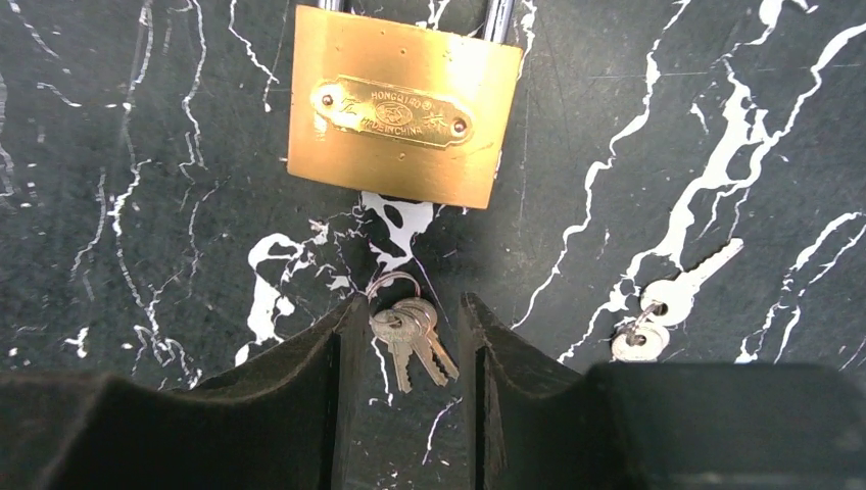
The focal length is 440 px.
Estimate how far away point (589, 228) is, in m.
0.164
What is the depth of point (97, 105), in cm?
14.8
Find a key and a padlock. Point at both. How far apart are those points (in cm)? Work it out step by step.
Key: pixel (672, 293), depth ~ 17.2 cm
Padlock: pixel (404, 87), depth ~ 13.0 cm
Offset across the image ~ 12.0 cm
Depth offset = 17.2 - 13.0 = 4.2 cm
Total distance = sqrt(offset across the image**2 + depth offset**2) = sqrt(12.0**2 + 4.2**2) = 12.7 cm
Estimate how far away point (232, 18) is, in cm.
13.8
